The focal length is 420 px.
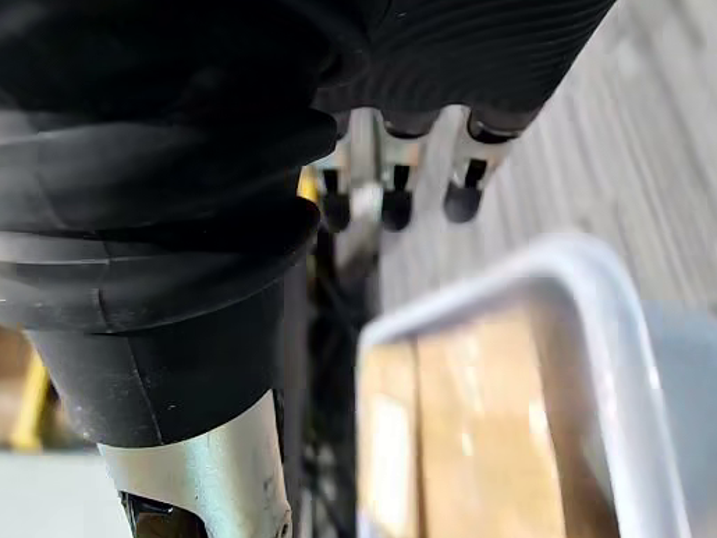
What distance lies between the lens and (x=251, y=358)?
69mm

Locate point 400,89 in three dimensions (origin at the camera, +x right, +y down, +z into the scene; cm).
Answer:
(0.8, -3.5, 8.3)

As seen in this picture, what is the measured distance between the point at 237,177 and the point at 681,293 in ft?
2.487

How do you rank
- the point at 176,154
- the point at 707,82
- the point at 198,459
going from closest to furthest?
the point at 176,154 < the point at 198,459 < the point at 707,82

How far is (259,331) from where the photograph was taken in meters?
0.068

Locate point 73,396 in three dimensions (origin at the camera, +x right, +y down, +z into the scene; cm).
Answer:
(-4.4, 2.0, 6.3)

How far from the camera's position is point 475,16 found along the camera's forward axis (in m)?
0.064

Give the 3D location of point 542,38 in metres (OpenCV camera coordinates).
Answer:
(0.030, -0.037, 0.070)

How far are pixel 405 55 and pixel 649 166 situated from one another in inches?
30.96

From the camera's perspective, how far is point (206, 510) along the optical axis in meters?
0.075

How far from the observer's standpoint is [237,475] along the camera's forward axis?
0.248 ft

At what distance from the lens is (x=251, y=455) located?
7.6 cm

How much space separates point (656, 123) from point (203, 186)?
842 millimetres

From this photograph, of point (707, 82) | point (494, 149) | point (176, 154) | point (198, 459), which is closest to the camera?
point (176, 154)

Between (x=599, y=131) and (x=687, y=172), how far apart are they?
18.8cm

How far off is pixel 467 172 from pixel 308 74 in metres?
0.093

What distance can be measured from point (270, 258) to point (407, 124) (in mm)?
65

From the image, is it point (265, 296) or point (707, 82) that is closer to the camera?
point (265, 296)

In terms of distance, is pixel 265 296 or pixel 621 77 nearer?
pixel 265 296

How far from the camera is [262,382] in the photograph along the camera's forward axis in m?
0.073

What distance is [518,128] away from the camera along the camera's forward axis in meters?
0.110

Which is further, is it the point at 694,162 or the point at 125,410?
the point at 694,162

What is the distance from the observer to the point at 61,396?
2.58 inches
